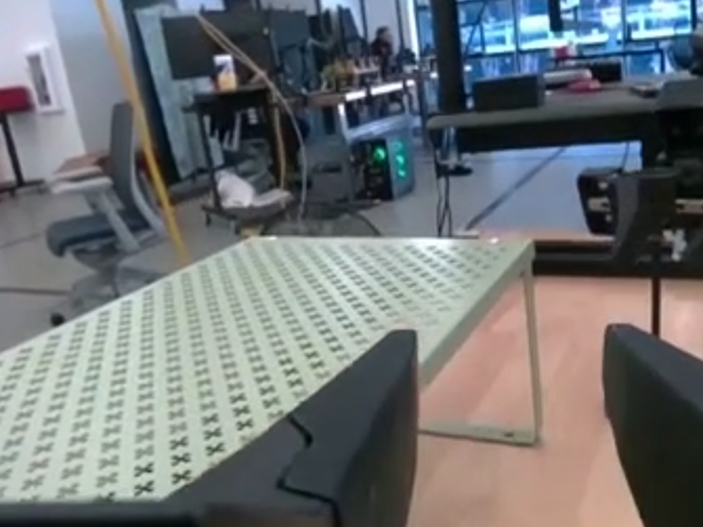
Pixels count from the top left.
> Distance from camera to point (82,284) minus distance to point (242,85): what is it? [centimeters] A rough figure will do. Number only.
-85
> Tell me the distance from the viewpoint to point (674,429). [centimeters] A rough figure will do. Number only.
8
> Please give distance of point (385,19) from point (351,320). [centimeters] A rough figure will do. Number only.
519
